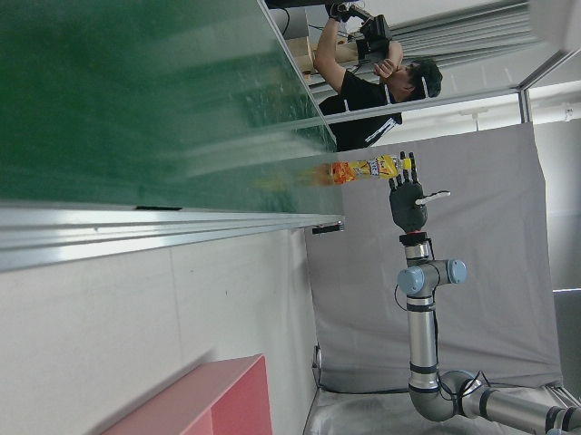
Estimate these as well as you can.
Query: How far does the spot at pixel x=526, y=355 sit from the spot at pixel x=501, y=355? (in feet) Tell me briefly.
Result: ~0.3 feet
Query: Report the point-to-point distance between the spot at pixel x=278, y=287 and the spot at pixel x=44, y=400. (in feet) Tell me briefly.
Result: 2.9 feet
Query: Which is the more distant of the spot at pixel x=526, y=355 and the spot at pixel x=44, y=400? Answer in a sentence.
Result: The spot at pixel x=526, y=355 is the more distant one.
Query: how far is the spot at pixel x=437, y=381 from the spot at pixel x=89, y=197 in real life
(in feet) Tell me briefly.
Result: Roughly 4.2 feet.
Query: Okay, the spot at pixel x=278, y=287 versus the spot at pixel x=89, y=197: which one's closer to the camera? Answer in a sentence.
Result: That would be the spot at pixel x=89, y=197.
